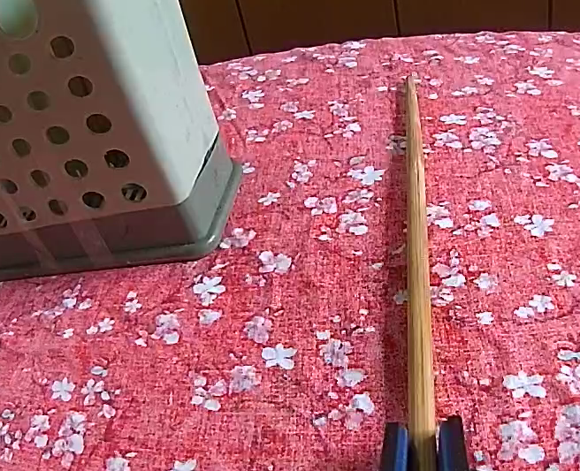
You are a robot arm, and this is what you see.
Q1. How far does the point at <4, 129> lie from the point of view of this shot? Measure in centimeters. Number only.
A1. 17.2

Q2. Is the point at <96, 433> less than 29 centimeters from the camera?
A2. Yep.

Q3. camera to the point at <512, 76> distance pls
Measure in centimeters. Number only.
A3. 24.6

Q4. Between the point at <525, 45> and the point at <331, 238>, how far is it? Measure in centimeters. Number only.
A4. 17.5

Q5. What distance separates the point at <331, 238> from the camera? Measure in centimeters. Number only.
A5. 18.8

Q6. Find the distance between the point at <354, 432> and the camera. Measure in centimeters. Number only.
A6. 13.1

